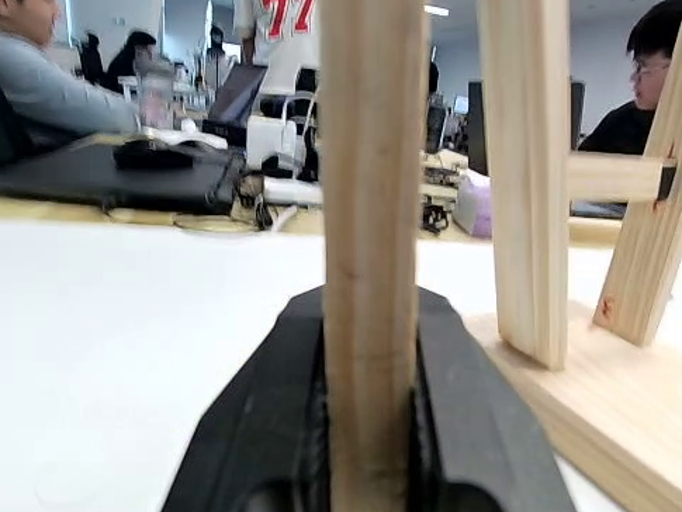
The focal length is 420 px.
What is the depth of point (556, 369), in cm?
25.4
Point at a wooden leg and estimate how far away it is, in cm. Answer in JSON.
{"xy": [523, 7], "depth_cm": 18.0}
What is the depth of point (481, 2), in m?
0.195
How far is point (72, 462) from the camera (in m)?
0.181
